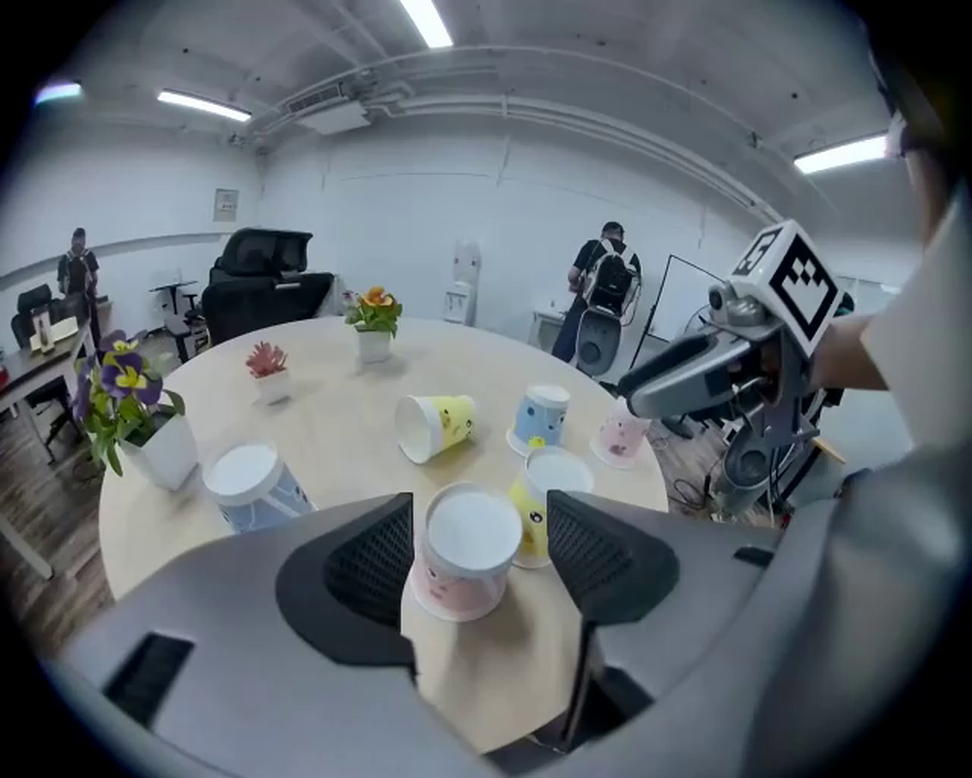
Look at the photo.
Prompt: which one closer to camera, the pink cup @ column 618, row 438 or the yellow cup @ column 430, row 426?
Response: The yellow cup.

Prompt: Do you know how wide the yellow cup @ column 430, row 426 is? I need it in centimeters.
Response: 6.0 cm.

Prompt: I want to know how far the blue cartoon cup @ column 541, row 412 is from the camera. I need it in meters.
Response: 0.262 m.

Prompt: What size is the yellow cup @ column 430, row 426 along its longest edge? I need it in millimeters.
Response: 90 mm.

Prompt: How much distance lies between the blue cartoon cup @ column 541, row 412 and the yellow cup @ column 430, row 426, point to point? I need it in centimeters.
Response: 12.8 cm.

